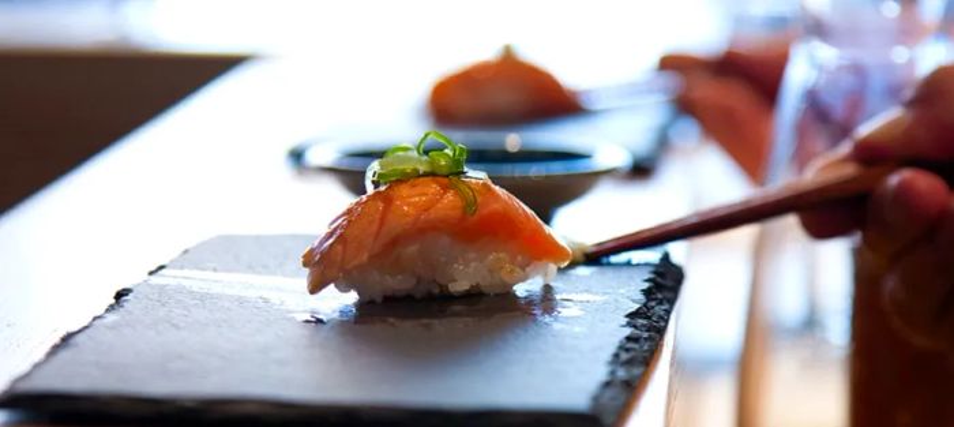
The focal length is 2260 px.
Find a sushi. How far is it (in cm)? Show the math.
Location: (432, 232)
Edge pixels: (301, 257), (563, 243)
Apparent size = √((563 - 301)² + (257 - 243)²) = 262 px
True size ≈ 5.8 cm
Distance = focal length × true size / apparent size = 2260 × 5.8 / 262 = 50.0 cm
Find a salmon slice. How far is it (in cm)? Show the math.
Location: (427, 217)
Edge pixels: (301, 255), (536, 217)
Apparent size = √((536 - 301)² + (255 - 217)²) = 238 px
True size ≈ 5.2 cm
Distance = focal length × true size / apparent size = 2260 × 5.2 / 238 = 49.4 cm
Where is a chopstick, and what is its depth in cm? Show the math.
Location: (761, 206)
Edge pixels: (583, 255), (951, 165)
Apparent size = √((951 - 583)² + (255 - 165)²) = 379 px
True size ≈ 9.9 cm
Distance = focal length × true size / apparent size = 2260 × 9.9 / 379 = 59.0 cm
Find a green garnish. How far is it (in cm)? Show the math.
Location: (425, 167)
Edge pixels: (374, 161), (485, 176)
Apparent size = √((485 - 374)² + (176 - 161)²) = 112 px
True size ≈ 2.5 cm
Distance = focal length × true size / apparent size = 2260 × 2.5 / 112 = 50.4 cm
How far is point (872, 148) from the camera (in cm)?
67.2
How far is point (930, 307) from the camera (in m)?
0.667
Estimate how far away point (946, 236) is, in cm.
64.6
